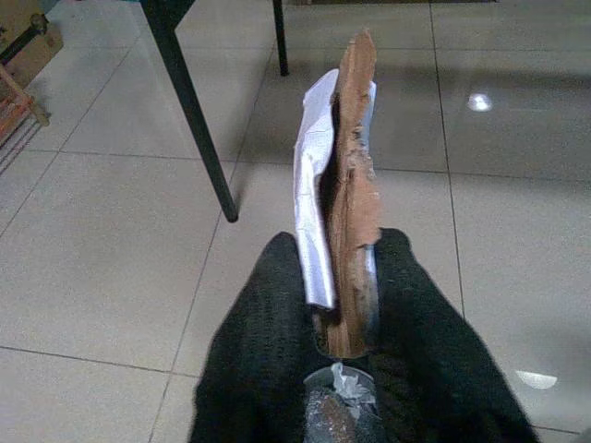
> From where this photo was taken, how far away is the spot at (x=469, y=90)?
Around 1.051 m
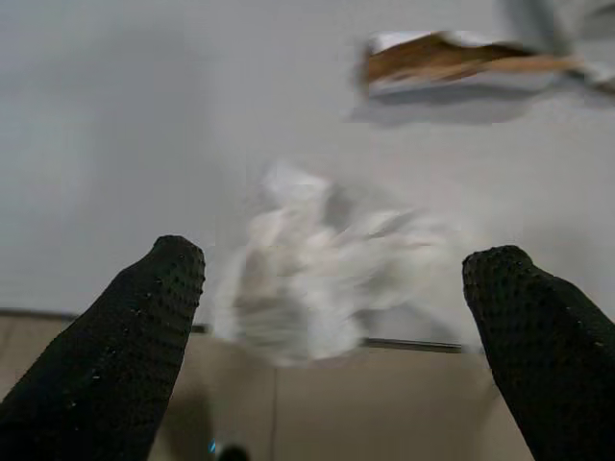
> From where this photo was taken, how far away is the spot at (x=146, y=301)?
Around 0.069 m
